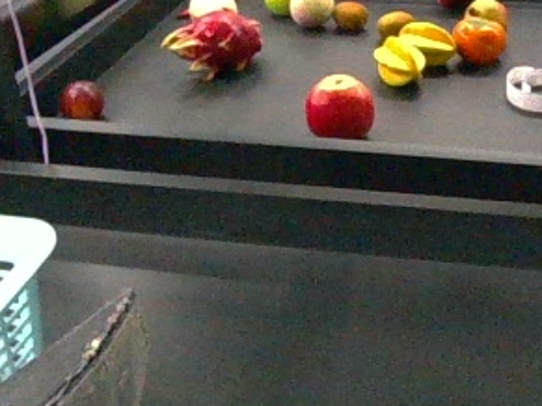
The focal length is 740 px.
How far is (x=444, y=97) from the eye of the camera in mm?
1132

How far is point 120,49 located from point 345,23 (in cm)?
40.9

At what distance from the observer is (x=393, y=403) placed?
2.149 feet

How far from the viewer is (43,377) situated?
87 mm

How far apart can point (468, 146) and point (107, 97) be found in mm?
577

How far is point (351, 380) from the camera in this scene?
681mm

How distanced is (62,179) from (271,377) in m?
0.347

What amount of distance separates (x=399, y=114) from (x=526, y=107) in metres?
0.192

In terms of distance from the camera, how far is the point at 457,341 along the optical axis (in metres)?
0.704

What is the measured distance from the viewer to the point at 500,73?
118.7 centimetres

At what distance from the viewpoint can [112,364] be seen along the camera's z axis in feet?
0.312

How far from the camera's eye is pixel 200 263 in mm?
841

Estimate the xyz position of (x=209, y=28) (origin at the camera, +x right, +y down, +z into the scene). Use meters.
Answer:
(-0.097, -0.281, 1.201)

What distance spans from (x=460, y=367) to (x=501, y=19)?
0.767 metres

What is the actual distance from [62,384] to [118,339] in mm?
11

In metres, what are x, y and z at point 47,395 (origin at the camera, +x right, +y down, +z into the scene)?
(-0.023, 0.020, 0.084)

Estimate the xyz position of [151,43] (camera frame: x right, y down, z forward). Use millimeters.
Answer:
(-216, -295, 1387)

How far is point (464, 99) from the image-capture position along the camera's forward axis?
1121 millimetres
